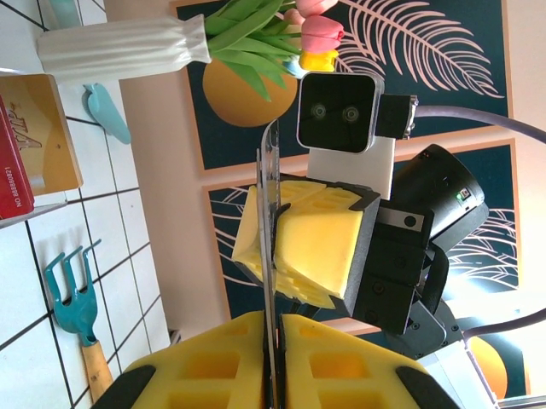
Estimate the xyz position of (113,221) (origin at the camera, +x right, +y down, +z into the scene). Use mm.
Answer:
(-227, 21, 483)

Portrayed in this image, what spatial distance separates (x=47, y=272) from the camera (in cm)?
31.9

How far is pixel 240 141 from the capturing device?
0.657 metres

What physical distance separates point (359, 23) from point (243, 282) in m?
0.555

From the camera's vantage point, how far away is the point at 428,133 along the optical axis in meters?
0.668

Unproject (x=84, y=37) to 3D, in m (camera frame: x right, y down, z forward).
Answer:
(-0.203, -0.185, 0.364)

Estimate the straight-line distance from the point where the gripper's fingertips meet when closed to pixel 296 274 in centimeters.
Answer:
3.0

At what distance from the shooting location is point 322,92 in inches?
7.25

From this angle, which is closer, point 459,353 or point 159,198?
point 459,353

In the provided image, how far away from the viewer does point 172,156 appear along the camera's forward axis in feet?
2.132

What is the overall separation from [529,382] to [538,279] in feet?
0.831

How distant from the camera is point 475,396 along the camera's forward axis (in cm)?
30.4

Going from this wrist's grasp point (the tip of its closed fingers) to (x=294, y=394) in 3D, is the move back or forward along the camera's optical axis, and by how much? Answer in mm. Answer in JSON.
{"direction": "back", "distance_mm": 38}

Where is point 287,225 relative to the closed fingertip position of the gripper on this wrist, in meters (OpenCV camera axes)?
(0.004, -0.028, 0.022)

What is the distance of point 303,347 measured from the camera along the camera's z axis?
71 mm

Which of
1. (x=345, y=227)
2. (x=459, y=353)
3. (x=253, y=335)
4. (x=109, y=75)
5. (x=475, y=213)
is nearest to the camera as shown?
(x=253, y=335)

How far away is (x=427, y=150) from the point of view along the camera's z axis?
25.6 cm

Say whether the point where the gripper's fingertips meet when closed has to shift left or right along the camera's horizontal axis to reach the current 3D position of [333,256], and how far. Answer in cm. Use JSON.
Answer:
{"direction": "right", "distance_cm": 2.1}

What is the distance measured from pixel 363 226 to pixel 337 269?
0.073 feet

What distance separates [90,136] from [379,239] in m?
0.420

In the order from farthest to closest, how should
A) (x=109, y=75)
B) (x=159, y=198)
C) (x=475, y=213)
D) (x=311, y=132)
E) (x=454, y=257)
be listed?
(x=454, y=257)
(x=159, y=198)
(x=109, y=75)
(x=475, y=213)
(x=311, y=132)

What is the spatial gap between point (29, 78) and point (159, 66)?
0.167 meters

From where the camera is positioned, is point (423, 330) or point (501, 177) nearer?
point (423, 330)

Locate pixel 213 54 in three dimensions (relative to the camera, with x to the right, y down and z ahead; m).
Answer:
(-0.066, -0.174, 0.385)

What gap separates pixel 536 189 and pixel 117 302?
2.660ft

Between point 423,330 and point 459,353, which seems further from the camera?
point 459,353

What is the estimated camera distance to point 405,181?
248 mm
